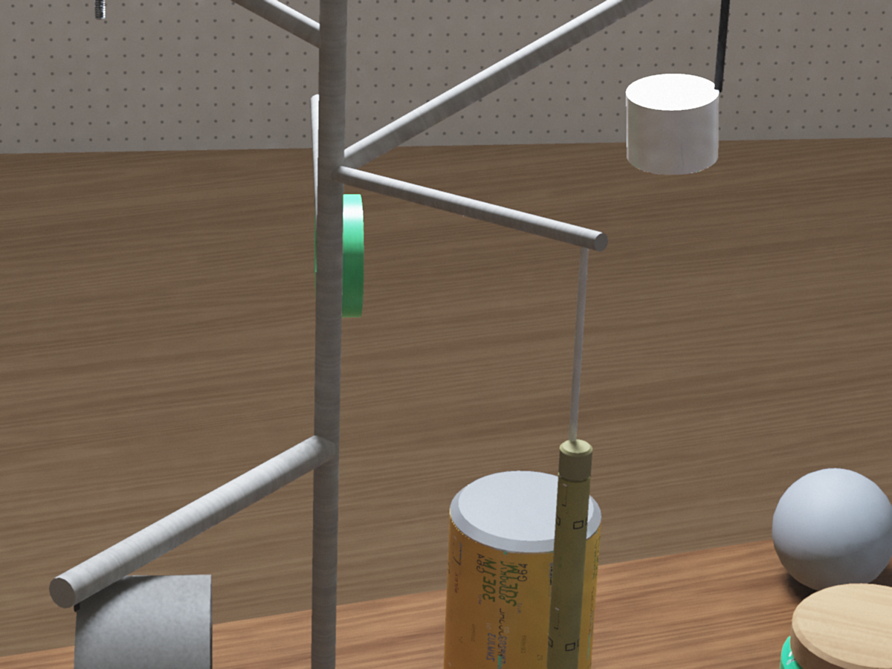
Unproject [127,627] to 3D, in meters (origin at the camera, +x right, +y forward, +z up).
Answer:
(-0.115, 0.967, -0.105)

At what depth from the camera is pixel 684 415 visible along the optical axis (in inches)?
123.36

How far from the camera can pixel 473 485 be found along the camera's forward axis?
4.350 ft

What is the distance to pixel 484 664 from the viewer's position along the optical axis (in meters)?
1.314

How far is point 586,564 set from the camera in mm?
1300

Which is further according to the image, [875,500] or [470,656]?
[875,500]

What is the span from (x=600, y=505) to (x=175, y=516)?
1.955 m

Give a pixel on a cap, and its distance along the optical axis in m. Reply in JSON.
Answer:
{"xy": [672, 124], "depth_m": 1.085}

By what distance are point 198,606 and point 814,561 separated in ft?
1.730

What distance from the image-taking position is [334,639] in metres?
1.143

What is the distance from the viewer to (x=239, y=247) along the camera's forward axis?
3497mm

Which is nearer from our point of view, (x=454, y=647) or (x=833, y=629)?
(x=833, y=629)

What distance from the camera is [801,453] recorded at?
3.065 m

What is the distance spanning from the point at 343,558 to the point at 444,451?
0.256m

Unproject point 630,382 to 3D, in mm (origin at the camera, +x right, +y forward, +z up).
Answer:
(220, 3202, -57)

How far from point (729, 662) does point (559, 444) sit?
1672 mm

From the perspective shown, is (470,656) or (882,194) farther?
(882,194)

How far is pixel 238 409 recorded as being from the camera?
311.0 cm
